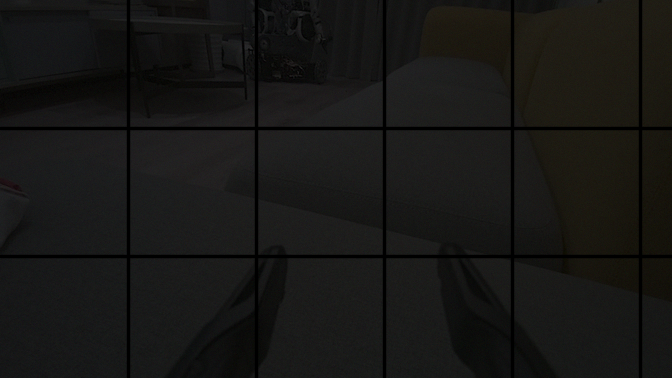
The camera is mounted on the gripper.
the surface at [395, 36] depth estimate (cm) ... 352.6
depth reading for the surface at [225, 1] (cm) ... 394.1
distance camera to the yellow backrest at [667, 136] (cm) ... 38.7
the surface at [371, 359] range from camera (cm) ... 22.4
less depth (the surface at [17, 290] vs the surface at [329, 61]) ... surface at [17, 290]
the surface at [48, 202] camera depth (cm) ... 40.8
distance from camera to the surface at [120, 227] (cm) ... 36.1
